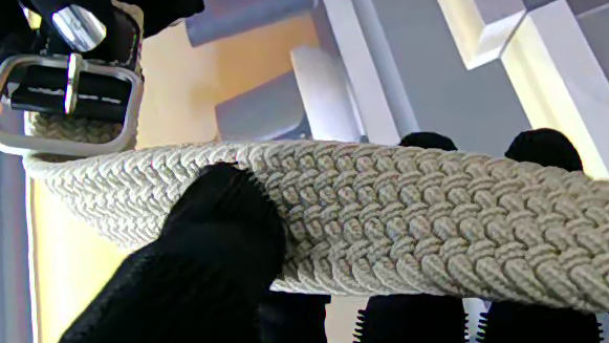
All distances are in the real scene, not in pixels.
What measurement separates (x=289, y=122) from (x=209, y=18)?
0.167 meters

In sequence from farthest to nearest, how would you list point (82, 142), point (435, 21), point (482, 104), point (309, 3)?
point (309, 3) → point (435, 21) → point (482, 104) → point (82, 142)

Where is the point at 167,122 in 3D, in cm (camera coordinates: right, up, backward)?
(-13.1, 4.7, -59.9)

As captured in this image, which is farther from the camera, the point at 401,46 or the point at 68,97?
the point at 401,46

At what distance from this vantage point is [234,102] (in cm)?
57.5

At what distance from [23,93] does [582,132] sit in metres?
0.378

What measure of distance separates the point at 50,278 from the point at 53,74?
42.0 cm

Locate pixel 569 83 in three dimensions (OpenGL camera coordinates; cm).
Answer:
(21.7, 7.2, -44.7)

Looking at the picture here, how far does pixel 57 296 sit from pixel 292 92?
0.292m

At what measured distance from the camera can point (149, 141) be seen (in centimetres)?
59.9

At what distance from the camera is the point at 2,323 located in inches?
23.19

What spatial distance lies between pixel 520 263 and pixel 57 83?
181mm

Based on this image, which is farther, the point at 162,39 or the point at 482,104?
the point at 162,39

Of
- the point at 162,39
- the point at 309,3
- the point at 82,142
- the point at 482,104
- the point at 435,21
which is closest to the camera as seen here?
the point at 82,142

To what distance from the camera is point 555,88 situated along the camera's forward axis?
0.450 m

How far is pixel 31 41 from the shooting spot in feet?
0.795

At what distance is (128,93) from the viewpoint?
0.217 metres

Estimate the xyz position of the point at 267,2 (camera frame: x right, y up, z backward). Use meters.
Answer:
(-0.033, 0.168, -0.605)

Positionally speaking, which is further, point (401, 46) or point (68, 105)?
point (401, 46)

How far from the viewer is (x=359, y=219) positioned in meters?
0.098

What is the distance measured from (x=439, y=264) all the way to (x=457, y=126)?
39.7 centimetres

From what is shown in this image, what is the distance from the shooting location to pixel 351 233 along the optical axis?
9.9cm

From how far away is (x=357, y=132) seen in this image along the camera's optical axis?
0.507 m
